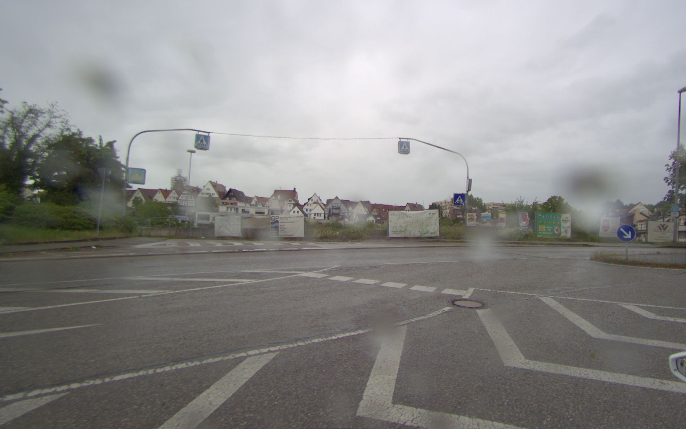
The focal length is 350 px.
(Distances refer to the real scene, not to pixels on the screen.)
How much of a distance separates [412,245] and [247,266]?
8.61 meters

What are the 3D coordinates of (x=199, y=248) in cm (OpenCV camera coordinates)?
(-537, 111, 1295)

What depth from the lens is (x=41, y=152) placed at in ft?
61.7

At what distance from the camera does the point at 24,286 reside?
21.7 ft

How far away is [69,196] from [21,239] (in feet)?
28.1

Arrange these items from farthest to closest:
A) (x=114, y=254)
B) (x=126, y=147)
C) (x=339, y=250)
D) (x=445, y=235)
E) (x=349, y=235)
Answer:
(x=349, y=235), (x=445, y=235), (x=126, y=147), (x=339, y=250), (x=114, y=254)

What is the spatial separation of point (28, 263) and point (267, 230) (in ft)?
70.5

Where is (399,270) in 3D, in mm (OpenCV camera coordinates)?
(1428, 1355, 9342)

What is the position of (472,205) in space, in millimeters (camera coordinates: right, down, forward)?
(8655, -732, 23913)

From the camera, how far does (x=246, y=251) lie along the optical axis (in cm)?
1280

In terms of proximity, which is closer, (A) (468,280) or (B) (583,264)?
(A) (468,280)

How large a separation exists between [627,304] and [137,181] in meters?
21.0

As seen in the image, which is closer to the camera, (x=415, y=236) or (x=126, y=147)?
(x=126, y=147)

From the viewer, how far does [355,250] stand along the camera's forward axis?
44.2 feet

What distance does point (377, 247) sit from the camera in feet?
48.8

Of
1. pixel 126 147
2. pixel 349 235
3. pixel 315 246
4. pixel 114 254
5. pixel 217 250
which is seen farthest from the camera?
pixel 349 235

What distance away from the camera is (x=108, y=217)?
18308mm

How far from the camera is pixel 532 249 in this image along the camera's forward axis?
15.1m

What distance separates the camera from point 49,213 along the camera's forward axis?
1537 centimetres

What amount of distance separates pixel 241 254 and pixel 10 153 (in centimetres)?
1735

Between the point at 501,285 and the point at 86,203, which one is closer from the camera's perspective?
the point at 501,285

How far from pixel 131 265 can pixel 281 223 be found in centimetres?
1989

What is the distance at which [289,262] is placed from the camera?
10515 millimetres
